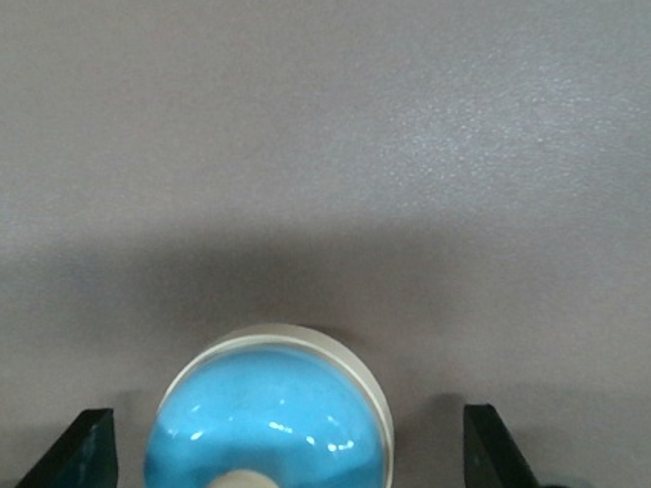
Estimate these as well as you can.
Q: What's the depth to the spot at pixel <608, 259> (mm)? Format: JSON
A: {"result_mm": 155}
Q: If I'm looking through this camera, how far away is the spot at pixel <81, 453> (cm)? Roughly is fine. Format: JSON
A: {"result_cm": 13}
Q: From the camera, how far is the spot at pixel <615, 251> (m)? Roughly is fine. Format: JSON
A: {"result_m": 0.15}
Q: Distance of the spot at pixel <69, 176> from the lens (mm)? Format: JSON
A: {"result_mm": 166}
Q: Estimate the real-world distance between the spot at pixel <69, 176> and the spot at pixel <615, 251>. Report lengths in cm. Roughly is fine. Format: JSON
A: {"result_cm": 15}
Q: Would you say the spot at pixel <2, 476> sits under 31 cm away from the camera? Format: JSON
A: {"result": true}
